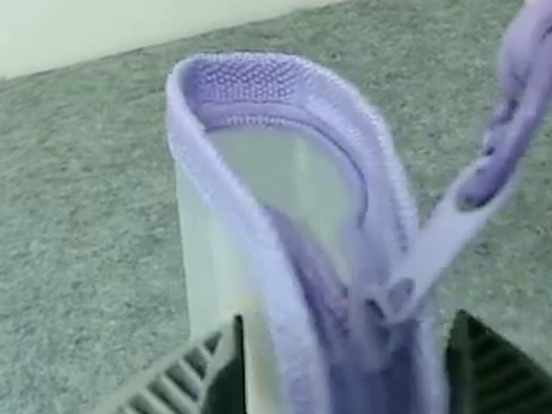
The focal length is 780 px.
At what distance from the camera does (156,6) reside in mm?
523

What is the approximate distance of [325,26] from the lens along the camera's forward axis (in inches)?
21.56

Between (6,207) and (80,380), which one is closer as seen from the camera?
(80,380)

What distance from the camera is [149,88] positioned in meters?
0.50

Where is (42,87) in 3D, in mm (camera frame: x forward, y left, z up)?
(508, 150, 77)

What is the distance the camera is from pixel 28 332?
37.3cm

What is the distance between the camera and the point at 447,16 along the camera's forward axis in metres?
0.55

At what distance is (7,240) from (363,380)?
0.33 meters

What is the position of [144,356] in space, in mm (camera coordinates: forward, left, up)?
(360, 60, -68)

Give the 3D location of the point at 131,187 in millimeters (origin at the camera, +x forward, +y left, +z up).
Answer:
(439, 81, 11)

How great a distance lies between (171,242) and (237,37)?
0.19 metres

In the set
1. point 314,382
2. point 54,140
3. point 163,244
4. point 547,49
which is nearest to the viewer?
point 547,49

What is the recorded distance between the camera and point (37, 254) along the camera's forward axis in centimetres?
40.7

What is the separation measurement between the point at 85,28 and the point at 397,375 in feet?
1.44

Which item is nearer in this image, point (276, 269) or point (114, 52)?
point (276, 269)

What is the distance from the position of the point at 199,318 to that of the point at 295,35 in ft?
0.81

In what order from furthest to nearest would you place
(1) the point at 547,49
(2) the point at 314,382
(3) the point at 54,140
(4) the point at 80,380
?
1. (3) the point at 54,140
2. (4) the point at 80,380
3. (2) the point at 314,382
4. (1) the point at 547,49

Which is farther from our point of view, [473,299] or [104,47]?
[104,47]

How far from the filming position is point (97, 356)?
0.36 meters

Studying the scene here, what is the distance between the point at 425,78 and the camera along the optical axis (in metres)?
0.50

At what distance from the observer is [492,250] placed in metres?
0.40

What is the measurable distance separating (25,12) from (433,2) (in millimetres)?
281
